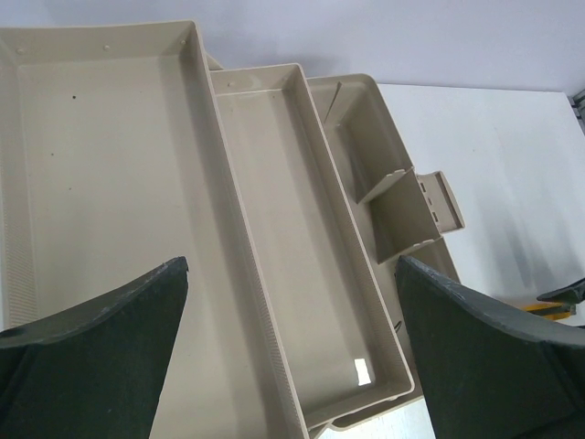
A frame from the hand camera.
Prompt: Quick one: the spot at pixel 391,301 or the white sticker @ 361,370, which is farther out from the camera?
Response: the spot at pixel 391,301

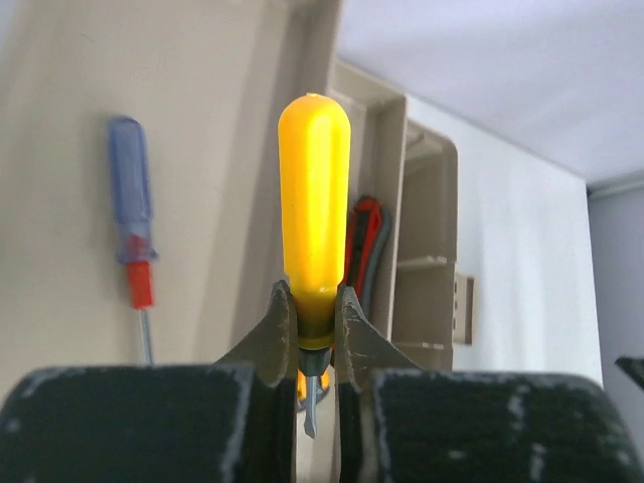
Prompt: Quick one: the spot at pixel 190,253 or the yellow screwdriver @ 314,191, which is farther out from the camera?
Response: the spot at pixel 190,253

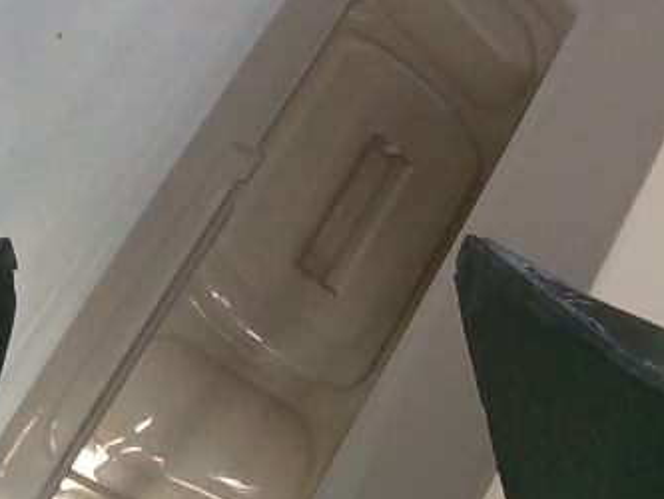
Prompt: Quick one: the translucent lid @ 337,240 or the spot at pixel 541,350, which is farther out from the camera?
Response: the translucent lid @ 337,240

